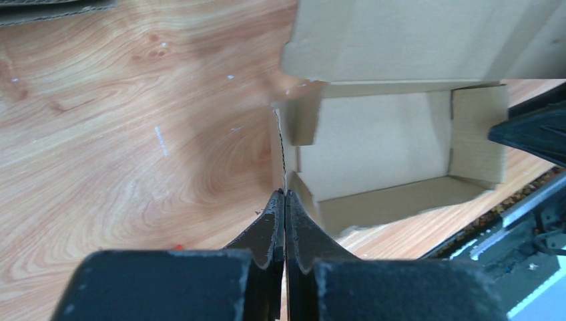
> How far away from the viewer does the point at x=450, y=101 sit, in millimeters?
285 millimeters
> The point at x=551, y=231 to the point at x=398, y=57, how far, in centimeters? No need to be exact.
35 centimeters
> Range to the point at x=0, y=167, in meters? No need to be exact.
0.18 meters
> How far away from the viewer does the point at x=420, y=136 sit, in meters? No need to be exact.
0.28 meters
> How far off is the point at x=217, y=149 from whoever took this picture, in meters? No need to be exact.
0.22 meters
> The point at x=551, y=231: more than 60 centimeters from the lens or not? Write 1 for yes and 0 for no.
0
